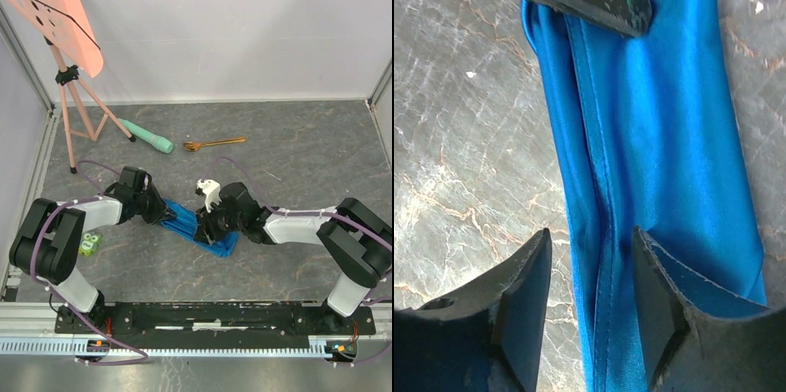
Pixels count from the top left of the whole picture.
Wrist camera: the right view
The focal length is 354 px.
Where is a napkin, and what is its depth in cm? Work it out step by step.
Position in the image: (658, 147)
Endpoints: (564, 198), (744, 167)
Size in the image = √((744 - 564)² + (198 - 167)²) = 183 px
True size ≈ 8.0 cm
Depth = focal length · true size / size in the image = 354 · 8.0 / 183 = 15.5 cm
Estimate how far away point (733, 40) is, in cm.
15.0
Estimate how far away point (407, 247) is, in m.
0.23
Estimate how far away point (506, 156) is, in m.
0.20
